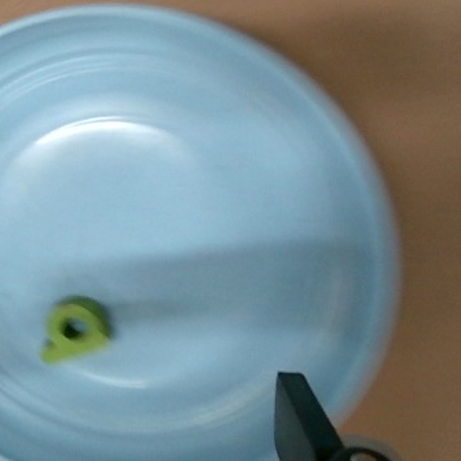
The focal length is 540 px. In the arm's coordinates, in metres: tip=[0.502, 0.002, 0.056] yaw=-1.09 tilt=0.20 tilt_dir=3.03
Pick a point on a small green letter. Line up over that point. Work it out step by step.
Small green letter: pixel (77, 328)
Going straight down, the gripper lands at: (143, 311)
Gap right in the image ≈ -0.028 m
Gap up in the image ≈ -0.008 m
Image right, in the arm's axes = (cos(yaw), sin(yaw)) = (cos(-1.09), sin(-1.09)) = (0.462, -0.887)
Image up, in the arm's axes = (-sin(yaw), cos(yaw)) = (0.887, 0.462)
Move = gap right · image right + gap up · image up = -0.028 · (0.462, -0.887) + (-0.008) · (0.887, 0.462) = (-0.020, 0.021) m
Goal = tip + move = (0.502, 0.002) + (-0.020, 0.021) = (0.482, 0.023) m
Distance to move = √((-0.020)² + 0.021²) = 0.029 m
Lined up before moving (within 0.02 m)? 0.029 ≥ 0.02, so no
